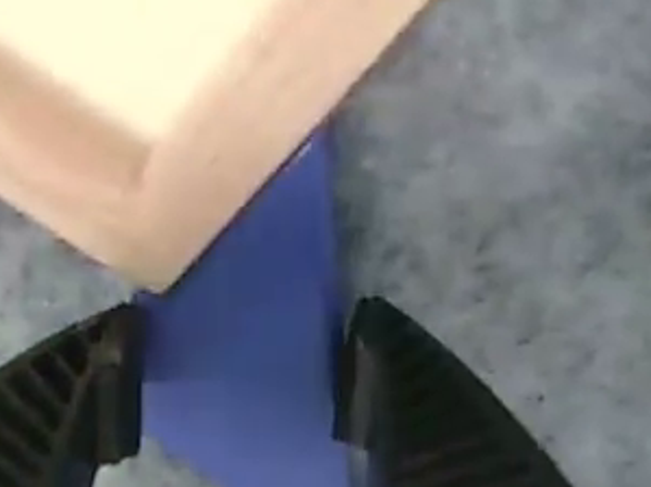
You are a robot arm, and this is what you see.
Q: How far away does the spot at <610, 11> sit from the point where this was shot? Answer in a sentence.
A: In camera coordinates, the spot at <610, 11> has a depth of 10.6 cm.
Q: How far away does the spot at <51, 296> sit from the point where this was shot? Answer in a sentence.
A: In camera coordinates, the spot at <51, 296> has a depth of 12.0 cm.
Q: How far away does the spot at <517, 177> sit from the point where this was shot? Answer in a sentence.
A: In camera coordinates, the spot at <517, 177> has a depth of 11.6 cm.
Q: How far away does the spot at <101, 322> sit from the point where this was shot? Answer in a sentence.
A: In camera coordinates, the spot at <101, 322> has a depth of 11.7 cm.
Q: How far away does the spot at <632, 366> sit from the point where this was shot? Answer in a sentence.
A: In camera coordinates, the spot at <632, 366> has a depth of 13.2 cm.
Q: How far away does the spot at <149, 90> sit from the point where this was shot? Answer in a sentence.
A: In camera coordinates, the spot at <149, 90> has a depth of 10.6 cm.
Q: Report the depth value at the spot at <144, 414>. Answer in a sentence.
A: The spot at <144, 414> sits 12.8 cm from the camera.
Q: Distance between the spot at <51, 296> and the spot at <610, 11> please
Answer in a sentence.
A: The 3D distance between the spot at <51, 296> and the spot at <610, 11> comes to 7.1 cm.
